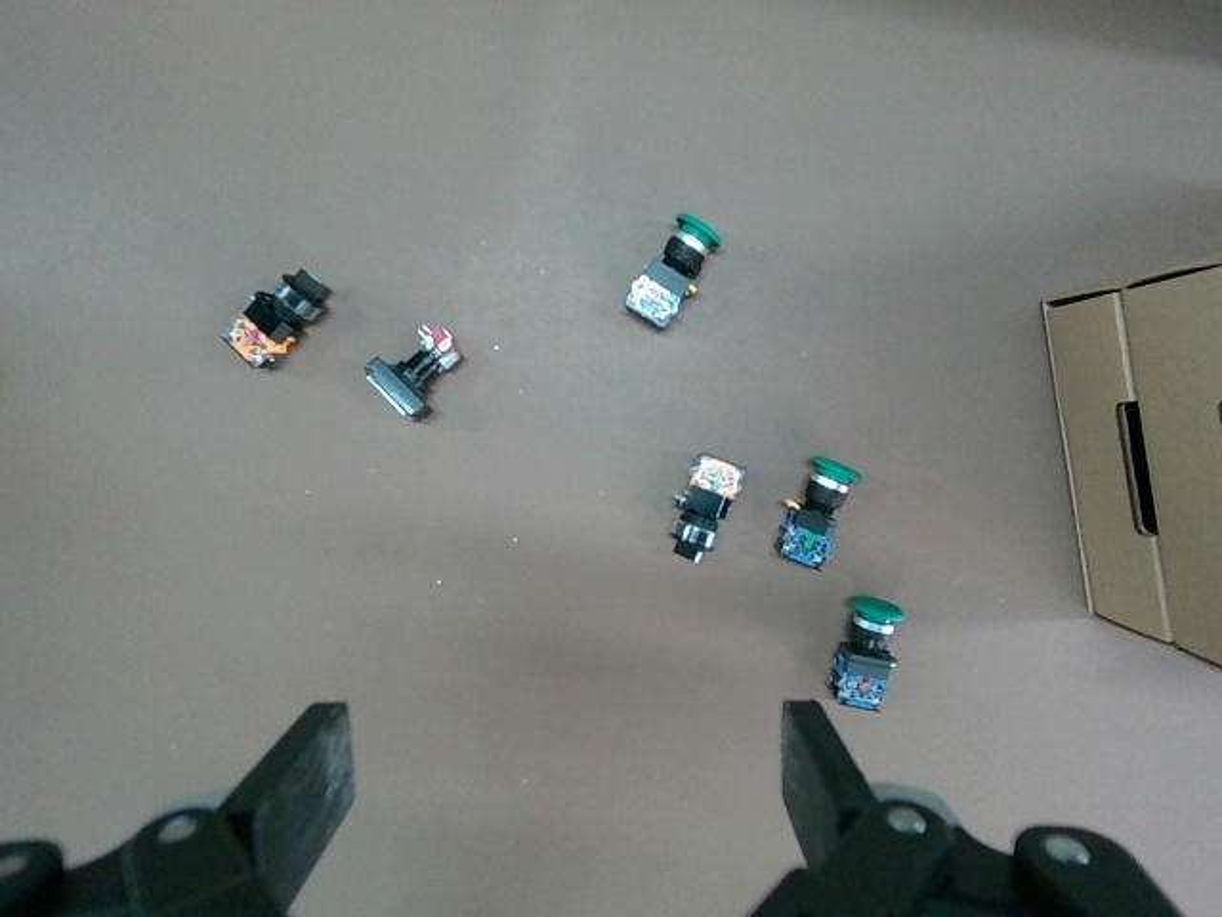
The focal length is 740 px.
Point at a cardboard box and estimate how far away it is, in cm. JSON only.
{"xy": [1146, 461], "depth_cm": 46.1}
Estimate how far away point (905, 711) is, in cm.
55.9
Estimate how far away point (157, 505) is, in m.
0.56
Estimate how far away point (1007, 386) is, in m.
0.54
